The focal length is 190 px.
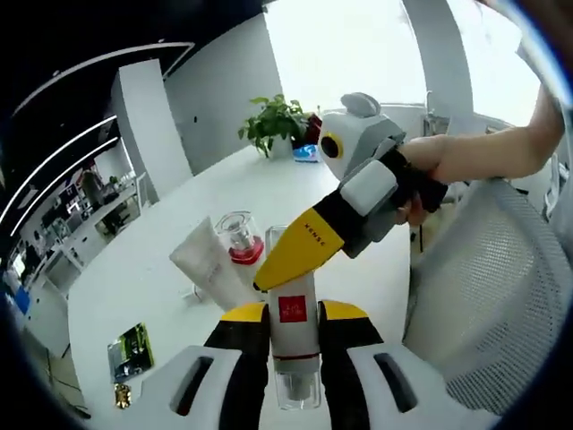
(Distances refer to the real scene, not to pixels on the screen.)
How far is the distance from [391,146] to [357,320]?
116 millimetres

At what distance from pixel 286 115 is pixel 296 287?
2.939ft

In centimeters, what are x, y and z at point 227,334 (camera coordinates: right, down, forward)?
(-2.8, 5.3, 7.0)

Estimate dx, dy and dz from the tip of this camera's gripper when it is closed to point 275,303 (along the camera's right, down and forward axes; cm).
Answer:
(-0.6, -0.2, -2.8)

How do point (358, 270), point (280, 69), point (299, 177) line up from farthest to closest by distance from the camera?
point (280, 69), point (299, 177), point (358, 270)

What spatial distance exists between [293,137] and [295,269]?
37.86 inches

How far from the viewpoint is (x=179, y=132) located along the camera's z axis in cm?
292.9

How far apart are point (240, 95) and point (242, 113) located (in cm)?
28.0

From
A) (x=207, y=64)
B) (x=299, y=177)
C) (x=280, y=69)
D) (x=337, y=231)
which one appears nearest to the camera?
(x=337, y=231)

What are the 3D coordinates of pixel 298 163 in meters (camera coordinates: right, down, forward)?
(0.034, -0.235, 0.834)

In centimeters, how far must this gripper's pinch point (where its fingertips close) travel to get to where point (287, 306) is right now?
2.9

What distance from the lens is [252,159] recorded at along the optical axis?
1.106m

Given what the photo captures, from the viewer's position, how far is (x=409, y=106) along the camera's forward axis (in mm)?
1526

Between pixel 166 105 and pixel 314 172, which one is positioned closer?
pixel 314 172

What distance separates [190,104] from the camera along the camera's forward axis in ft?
8.356

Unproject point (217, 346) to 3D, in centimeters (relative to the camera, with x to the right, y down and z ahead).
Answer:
(-3.0, 5.4, 6.0)

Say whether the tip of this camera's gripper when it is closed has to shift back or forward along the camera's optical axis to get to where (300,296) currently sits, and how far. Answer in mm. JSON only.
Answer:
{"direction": "back", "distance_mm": 27}

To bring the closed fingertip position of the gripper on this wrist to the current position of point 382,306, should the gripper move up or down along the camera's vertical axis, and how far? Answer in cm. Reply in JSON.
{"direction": "down", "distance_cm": 8.2}

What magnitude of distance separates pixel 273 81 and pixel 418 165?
254.4 cm

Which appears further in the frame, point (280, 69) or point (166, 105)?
point (166, 105)

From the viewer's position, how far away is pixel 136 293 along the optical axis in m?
0.341

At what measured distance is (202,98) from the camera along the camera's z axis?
2427mm

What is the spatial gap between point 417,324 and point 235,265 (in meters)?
0.248

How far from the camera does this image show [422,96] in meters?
1.410

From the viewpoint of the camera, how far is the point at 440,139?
12.5 centimetres

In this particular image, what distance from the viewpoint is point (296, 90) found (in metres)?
2.000

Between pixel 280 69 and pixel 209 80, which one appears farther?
pixel 209 80
